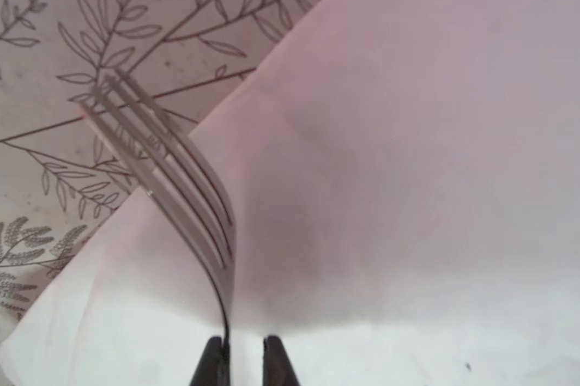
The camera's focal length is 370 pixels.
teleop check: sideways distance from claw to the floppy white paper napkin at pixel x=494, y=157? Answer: 5.2 cm right.
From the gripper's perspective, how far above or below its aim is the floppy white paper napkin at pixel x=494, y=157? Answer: 5.3 cm up.
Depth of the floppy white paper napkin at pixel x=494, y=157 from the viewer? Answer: 7.4 cm.
